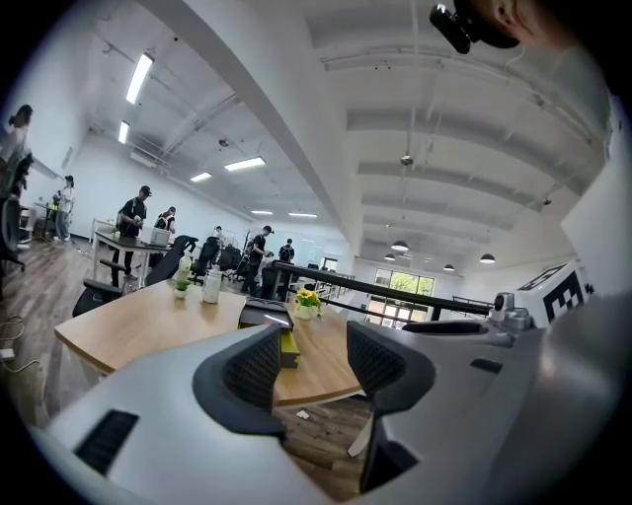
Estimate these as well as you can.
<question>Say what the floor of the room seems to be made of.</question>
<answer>Wood or wood-look planks</answer>
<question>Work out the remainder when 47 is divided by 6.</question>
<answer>5</answer>
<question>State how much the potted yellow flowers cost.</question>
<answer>Can't tell from the photo</answer>
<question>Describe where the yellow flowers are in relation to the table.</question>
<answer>The yellow flowers are on top of the table.</answer>
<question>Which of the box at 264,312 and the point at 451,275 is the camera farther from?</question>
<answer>The point at 451,275.</answer>
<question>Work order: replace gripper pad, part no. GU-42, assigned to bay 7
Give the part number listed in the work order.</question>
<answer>GU-42</answer>
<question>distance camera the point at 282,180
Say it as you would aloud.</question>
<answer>Four hundred fifty-eight centimetres.</answer>
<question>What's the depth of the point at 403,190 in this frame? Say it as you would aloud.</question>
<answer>Three hundred seventy-nine centimetres.</answer>
